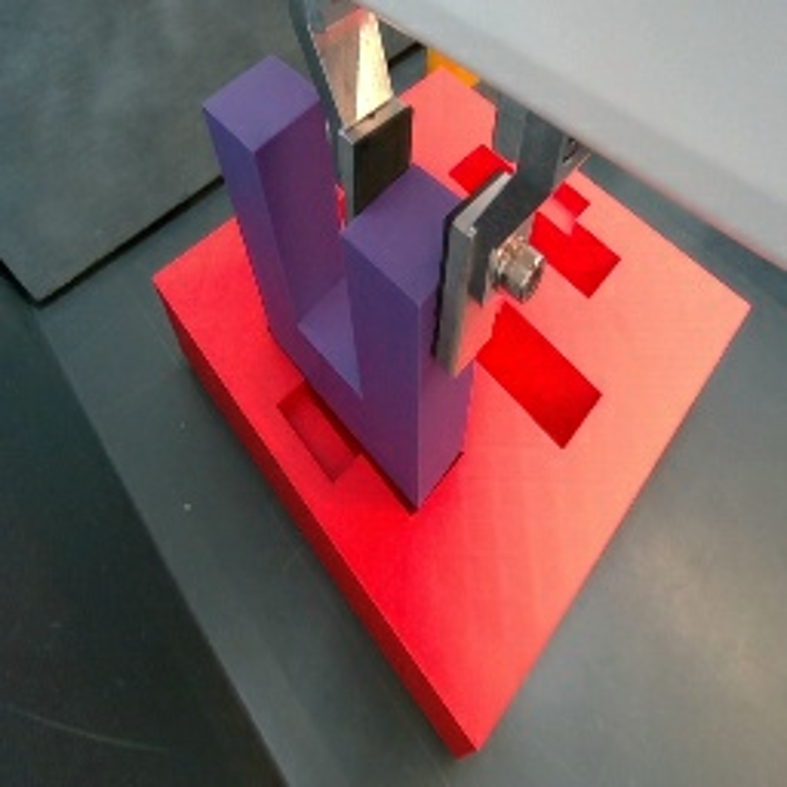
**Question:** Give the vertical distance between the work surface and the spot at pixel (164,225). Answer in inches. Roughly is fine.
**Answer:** 0

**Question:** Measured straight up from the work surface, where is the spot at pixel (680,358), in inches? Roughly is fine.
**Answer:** 2

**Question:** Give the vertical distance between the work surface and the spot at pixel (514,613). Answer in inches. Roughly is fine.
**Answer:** 2

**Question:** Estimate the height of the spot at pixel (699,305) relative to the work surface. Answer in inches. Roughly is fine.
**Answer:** 2

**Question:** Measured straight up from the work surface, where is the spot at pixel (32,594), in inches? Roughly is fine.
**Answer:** 3

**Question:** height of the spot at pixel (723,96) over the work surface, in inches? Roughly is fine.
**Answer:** 8

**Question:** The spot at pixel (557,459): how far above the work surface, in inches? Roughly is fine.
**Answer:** 2

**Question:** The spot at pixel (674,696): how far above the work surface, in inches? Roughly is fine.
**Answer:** 0

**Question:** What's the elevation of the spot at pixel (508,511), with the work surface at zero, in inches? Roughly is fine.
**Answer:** 2

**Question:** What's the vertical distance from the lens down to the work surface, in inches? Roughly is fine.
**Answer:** 10

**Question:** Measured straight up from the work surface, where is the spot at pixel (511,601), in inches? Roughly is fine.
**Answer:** 2

